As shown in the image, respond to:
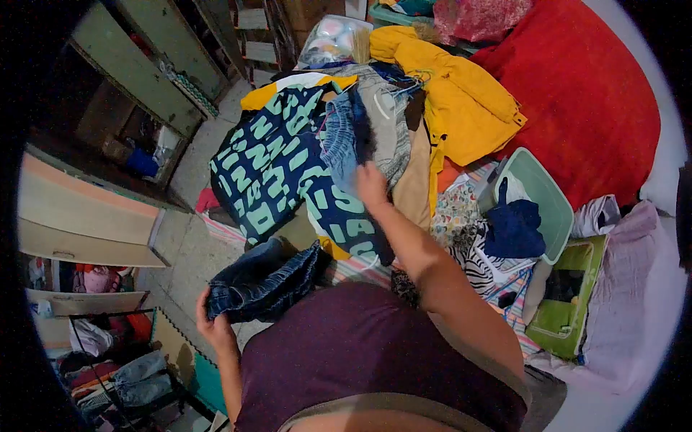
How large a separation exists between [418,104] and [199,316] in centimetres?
78.0

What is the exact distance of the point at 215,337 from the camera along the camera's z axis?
0.919 feet

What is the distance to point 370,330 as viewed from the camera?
0.288 meters

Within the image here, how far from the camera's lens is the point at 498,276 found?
29.62 inches

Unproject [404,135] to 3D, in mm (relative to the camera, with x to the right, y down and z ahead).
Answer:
(139, -237, 606)

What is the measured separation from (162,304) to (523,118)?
2570 mm

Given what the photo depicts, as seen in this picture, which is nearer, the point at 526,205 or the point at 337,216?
the point at 337,216

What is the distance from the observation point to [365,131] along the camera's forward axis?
2.074ft

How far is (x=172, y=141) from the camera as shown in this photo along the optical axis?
1371 mm

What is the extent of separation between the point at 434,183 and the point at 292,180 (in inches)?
18.68

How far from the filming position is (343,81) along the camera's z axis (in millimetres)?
668

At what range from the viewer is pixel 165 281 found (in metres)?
1.279

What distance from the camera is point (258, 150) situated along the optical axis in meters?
0.753

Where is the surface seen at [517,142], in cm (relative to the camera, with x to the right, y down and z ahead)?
(60.7, -28.2, 64.2)

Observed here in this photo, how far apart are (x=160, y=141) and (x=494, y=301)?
2.487 metres

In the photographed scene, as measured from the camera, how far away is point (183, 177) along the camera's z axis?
63.17 inches

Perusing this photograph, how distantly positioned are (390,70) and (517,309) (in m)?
1.152

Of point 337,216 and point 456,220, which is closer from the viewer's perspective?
point 337,216

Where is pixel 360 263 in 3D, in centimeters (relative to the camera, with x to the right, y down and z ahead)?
(1.4, 17.1, 80.4)

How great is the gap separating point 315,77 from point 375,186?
0.564 meters
